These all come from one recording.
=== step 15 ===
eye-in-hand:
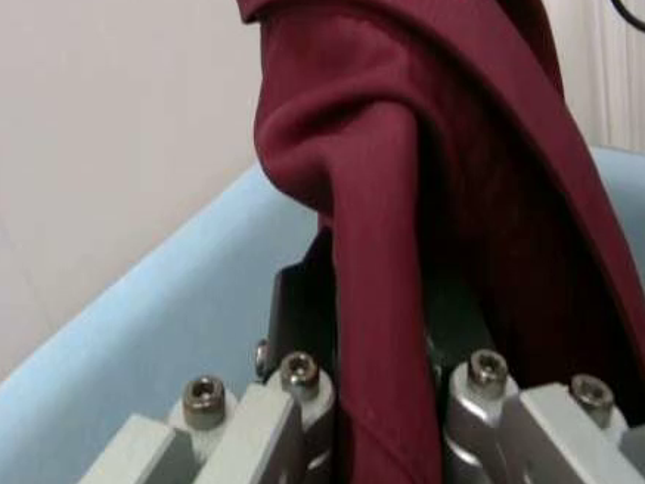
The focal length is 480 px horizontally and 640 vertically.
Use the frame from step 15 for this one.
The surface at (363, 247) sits 10.1 cm from the camera.
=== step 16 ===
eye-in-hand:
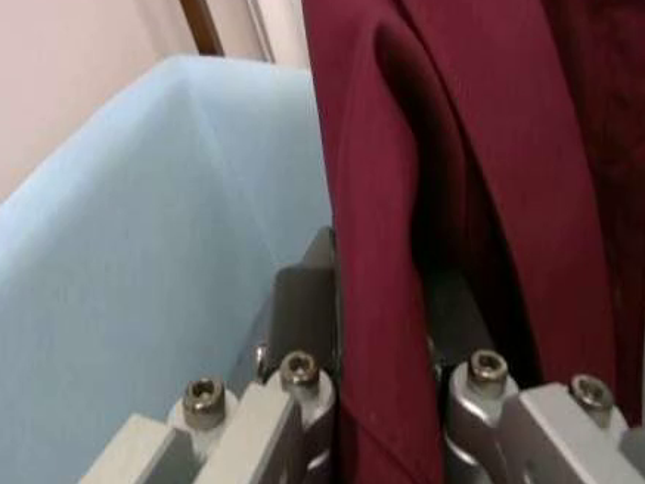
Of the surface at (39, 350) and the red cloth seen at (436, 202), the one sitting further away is the surface at (39, 350).
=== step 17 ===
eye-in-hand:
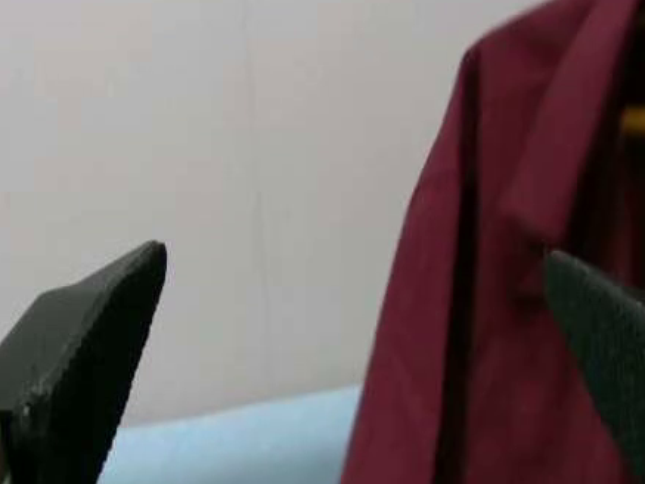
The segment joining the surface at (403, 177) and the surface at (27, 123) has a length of 50.5 cm.
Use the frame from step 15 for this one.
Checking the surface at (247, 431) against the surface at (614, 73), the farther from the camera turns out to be the surface at (614, 73).
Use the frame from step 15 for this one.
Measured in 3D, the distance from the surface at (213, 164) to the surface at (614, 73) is 88.2 cm.
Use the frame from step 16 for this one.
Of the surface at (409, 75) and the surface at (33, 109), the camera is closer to the surface at (409, 75).
